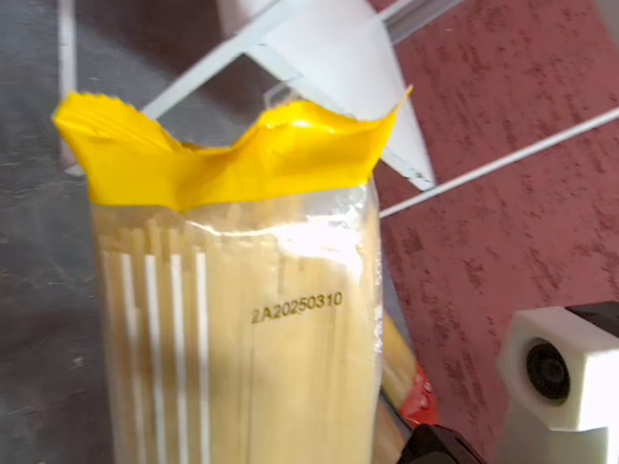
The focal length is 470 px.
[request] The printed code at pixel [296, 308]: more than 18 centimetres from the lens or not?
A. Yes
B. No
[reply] B
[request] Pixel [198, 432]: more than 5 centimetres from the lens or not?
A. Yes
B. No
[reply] A
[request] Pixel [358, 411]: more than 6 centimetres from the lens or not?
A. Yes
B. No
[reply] A
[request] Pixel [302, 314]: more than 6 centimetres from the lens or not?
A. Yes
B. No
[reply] A
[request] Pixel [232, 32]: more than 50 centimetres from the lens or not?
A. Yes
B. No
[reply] B
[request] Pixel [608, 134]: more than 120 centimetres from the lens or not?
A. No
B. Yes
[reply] A
